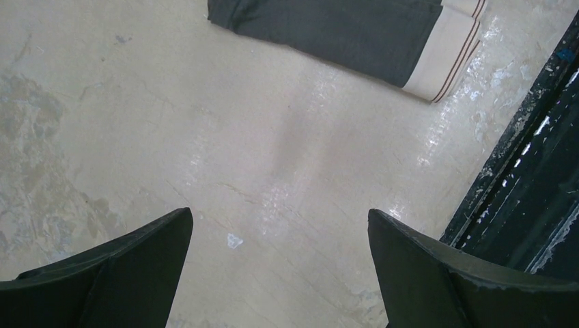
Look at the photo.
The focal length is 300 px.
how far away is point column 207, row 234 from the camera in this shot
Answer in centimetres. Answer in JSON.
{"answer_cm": 31.1}
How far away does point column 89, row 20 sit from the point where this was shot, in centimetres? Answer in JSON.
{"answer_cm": 29.6}
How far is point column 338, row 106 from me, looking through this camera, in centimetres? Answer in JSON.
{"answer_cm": 27.7}
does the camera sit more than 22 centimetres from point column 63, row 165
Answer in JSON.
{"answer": true}
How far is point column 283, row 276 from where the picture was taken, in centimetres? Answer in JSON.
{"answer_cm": 30.7}
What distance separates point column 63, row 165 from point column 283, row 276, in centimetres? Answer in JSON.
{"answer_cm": 27.0}
